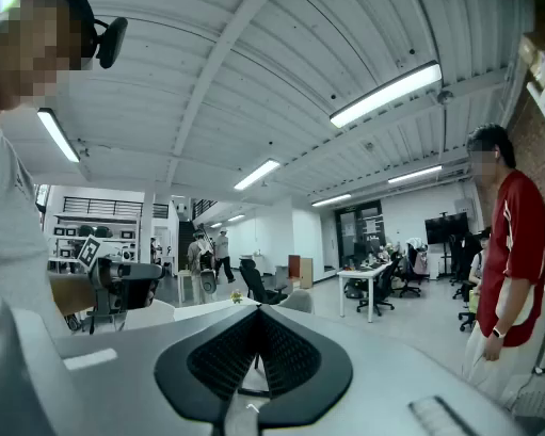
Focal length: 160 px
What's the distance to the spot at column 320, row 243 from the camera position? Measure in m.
5.36m, roughly.
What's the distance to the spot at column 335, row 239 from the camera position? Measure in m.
5.71m, roughly.
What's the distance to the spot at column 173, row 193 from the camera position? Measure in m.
3.55m, roughly.
